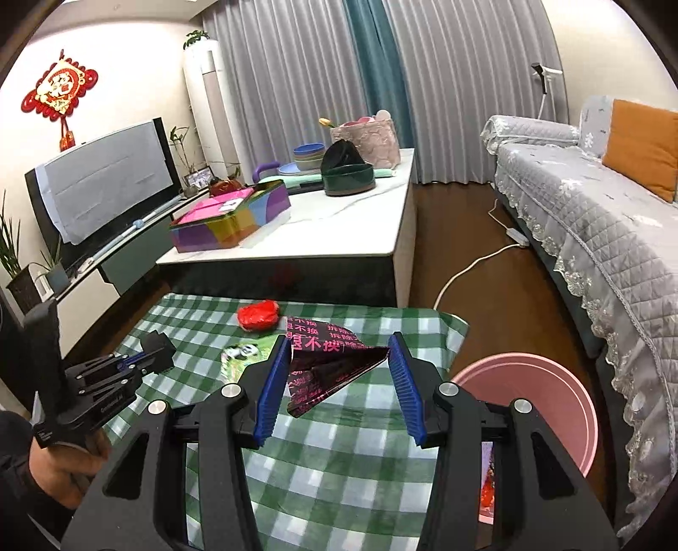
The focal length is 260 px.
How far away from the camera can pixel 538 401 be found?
0.288m

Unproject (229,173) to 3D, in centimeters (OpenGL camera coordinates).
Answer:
(-87.9, 84.7, -184.9)

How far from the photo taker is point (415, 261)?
106.3 cm

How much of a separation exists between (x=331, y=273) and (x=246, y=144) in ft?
7.197

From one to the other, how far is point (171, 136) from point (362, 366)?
212.9 centimetres

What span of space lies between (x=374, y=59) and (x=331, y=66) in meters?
0.367

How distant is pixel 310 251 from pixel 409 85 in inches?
75.07

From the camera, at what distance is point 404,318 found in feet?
1.244

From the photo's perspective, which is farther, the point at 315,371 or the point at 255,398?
the point at 315,371

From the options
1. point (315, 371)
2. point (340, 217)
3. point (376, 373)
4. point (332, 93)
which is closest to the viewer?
point (315, 371)

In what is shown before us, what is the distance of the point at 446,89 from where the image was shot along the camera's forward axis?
146.7 cm

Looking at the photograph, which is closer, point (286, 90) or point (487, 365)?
point (487, 365)

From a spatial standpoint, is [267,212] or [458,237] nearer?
[267,212]

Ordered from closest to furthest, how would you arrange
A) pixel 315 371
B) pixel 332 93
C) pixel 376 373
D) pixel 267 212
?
1. pixel 315 371
2. pixel 376 373
3. pixel 267 212
4. pixel 332 93

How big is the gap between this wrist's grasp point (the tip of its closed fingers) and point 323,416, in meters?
0.190

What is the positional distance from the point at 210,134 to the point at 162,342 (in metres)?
2.081

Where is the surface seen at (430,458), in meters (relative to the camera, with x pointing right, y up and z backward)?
(0.091, -0.178, -0.201)

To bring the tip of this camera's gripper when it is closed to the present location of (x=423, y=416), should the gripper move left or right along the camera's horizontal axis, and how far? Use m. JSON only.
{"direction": "right", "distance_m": 0.023}

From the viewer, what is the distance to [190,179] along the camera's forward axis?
1.596 meters

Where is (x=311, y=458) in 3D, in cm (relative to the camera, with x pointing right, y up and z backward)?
(-2.9, -19.2, -22.9)

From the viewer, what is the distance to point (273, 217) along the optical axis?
577mm

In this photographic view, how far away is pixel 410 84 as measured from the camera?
4.996 feet

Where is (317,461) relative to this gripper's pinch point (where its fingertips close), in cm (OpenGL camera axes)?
(-2.3, -15.7, -9.6)

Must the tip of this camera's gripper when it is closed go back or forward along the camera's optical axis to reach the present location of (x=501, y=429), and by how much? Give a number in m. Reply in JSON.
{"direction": "back", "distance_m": 0.073}

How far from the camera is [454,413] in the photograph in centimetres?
6.0

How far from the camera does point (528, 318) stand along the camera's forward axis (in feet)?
2.164

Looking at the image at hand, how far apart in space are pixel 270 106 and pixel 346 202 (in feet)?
6.476
